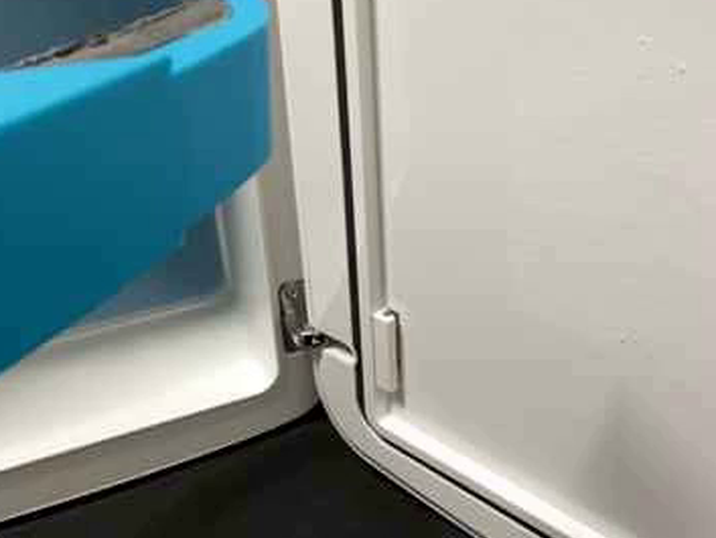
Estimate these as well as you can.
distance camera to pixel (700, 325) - 24.4 cm.
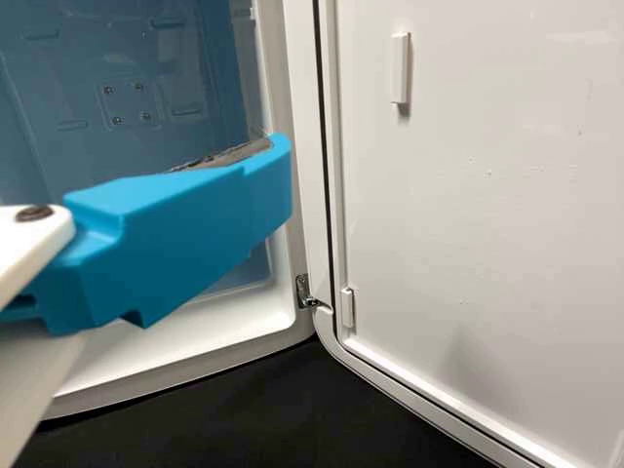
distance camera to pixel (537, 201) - 20.1 cm.
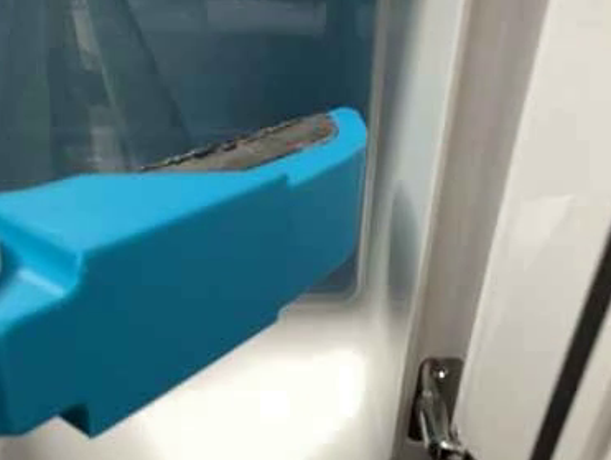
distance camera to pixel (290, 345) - 25.0 cm.
